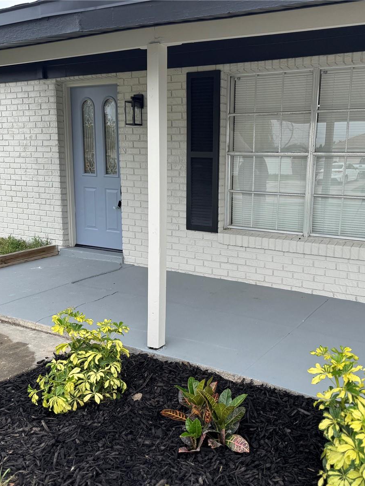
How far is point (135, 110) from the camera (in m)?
4.848
